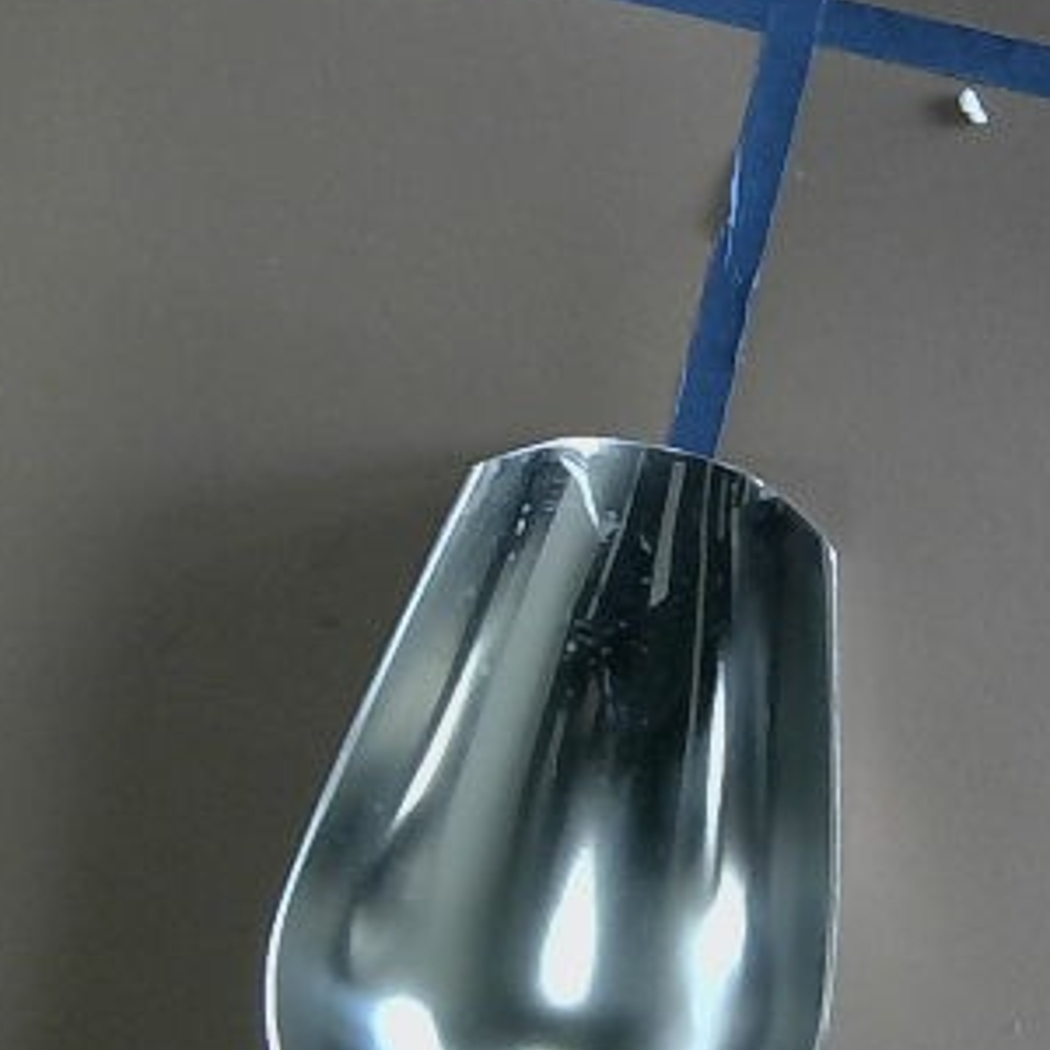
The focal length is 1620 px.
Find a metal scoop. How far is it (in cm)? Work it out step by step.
Position in the image: (547, 974)
Edges: (278, 922), (831, 922)
Span in the image = 831 - 278 = 553 px
Actual span ~ 9.9 cm
Depth = focal length * actual span / span in the image = 1620 * 9.9 / 553 = 29.0 cm
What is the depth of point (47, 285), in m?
0.32
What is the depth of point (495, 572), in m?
0.30
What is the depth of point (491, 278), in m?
0.32
